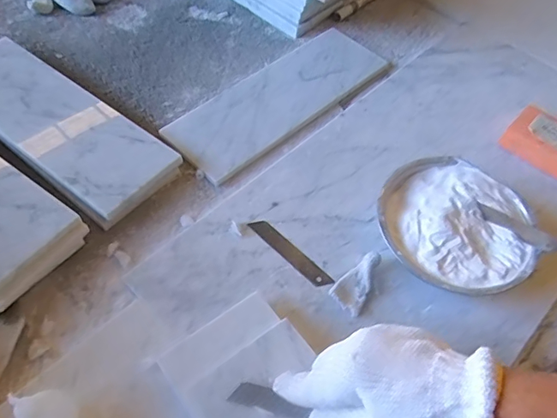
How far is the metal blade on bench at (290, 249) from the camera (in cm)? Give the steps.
Endpoints: (253, 221), (326, 284)
Physical size ≈ 9.4 cm
Apparent size = √((326 − 253)² + (284 − 221)²) = 96 px
Focal length ≈ 490 px
Distance from the camera = focal length × physical size / apparent size = 490 × 9.4 / 96 = 48.0 cm
